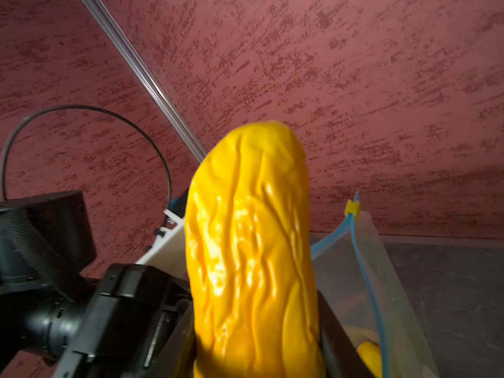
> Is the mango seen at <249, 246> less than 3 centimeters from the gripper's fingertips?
Nope
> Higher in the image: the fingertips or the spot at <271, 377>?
The fingertips
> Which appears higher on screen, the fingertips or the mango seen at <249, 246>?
The mango seen at <249, 246>
